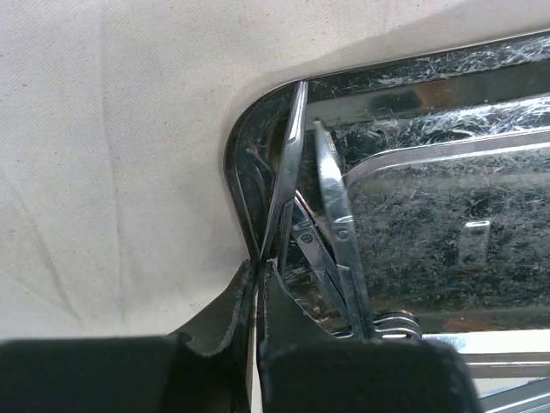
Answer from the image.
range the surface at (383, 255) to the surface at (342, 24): 9.0 cm.
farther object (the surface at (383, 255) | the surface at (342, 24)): The surface at (383, 255).
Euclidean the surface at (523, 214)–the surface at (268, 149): 10.4 cm.
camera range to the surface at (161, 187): 12.9 cm.
